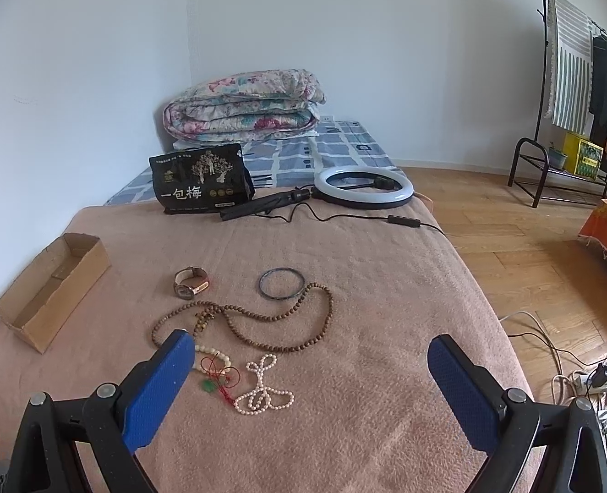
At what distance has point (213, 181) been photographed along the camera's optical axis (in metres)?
0.592

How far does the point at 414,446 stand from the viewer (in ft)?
0.707

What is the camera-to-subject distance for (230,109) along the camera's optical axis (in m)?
1.134

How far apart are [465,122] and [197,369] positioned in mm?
1980

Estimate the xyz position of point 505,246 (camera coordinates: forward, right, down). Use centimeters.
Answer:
(100.0, 87.9, -0.3)

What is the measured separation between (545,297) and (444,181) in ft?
3.318

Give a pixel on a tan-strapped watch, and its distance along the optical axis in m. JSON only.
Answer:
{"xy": [191, 282], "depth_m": 0.435}

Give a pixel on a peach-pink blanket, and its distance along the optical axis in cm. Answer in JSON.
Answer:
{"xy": [352, 427], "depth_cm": 24.2}

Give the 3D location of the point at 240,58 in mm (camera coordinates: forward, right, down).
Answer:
(1360, -371, -1098)

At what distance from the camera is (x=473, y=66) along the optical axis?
1.300 m

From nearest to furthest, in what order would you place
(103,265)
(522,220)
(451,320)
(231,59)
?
1. (451,320)
2. (103,265)
3. (522,220)
4. (231,59)

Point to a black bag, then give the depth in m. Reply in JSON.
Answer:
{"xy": [201, 184], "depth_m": 0.596}

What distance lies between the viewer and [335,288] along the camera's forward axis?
0.412 m

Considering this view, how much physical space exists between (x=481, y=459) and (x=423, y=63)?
1.852 m

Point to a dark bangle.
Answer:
(281, 282)

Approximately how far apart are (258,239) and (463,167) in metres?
1.786

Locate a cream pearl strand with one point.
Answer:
(263, 395)

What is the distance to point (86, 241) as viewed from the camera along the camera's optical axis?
469mm

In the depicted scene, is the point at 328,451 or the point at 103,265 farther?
the point at 103,265

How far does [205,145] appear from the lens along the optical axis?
1.202 metres

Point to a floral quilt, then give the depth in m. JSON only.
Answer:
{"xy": [245, 108], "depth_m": 1.134}

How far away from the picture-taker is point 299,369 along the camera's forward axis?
0.306 m

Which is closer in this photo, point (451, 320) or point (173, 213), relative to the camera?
point (451, 320)
